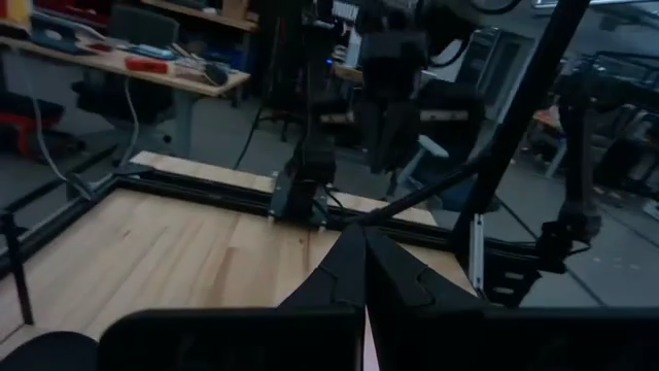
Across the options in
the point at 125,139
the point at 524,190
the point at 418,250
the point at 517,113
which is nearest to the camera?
the point at 517,113

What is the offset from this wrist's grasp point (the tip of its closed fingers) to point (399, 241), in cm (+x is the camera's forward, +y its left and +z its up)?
(63.2, -13.9, -9.9)

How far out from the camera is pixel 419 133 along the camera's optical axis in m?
0.38

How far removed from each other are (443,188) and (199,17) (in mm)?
4829

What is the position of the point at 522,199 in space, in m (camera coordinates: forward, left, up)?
(3.570, -2.057, -0.117)

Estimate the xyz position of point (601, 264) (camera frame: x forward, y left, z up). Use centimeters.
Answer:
(292.7, -239.9, -67.2)

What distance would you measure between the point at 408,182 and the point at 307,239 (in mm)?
1799

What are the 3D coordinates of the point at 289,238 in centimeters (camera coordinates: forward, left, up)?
(65.7, 8.2, -9.8)

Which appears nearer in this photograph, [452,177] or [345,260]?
[345,260]

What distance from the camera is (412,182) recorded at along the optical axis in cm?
232.1

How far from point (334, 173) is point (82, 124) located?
10.073ft

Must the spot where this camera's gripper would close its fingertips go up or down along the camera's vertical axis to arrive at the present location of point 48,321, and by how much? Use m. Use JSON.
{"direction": "down", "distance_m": 0.137}

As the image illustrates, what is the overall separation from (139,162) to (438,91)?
69.3cm

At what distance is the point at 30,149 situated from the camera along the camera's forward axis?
2.26 meters

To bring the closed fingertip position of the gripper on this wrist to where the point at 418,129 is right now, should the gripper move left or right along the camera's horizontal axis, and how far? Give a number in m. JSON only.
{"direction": "right", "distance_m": 0.087}

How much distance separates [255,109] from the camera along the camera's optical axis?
178.47 inches

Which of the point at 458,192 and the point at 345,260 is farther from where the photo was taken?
the point at 458,192

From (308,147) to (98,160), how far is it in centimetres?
240.8

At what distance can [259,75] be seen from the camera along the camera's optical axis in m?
4.75

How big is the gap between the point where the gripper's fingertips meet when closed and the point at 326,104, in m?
0.32

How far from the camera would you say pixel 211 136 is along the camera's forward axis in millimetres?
3335

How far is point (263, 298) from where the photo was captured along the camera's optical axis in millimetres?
504

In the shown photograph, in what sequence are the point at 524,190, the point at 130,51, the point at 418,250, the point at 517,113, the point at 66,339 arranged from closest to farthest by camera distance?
the point at 66,339, the point at 517,113, the point at 418,250, the point at 130,51, the point at 524,190

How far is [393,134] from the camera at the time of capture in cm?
36.2

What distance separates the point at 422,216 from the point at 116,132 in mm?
2998

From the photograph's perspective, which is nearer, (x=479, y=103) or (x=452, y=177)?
(x=479, y=103)

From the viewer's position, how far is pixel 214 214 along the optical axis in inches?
26.25
